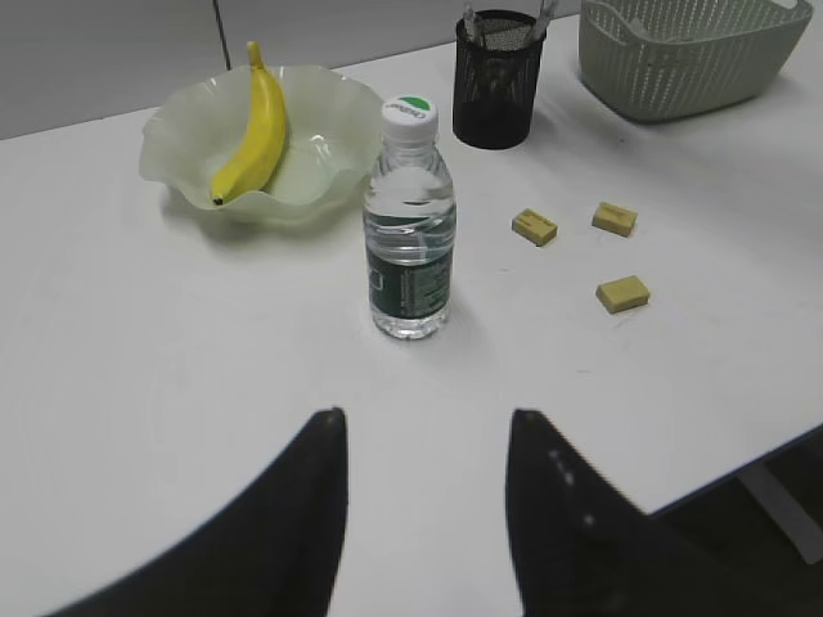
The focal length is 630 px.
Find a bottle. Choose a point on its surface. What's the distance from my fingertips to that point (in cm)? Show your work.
Where the fingertips would meet: pixel (426, 470), depth ≈ 12.0 cm
Bottle: pixel (409, 232), depth ≈ 37.6 cm
Ahead = object depth - fingertip depth = 37.6 - 12.0 = 25.6 cm
Right of the fingertips ≈ -0.4 cm
Down from the fingertips ≈ -6.7 cm
Distance = sqrt(ahead^2 + right^2 + down^2) = sqrt(25.6^2 + (-0.4)^2 + (-6.7)^2) = 26.5 cm
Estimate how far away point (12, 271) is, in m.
0.50
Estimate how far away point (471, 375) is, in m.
0.43
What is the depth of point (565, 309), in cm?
47.1
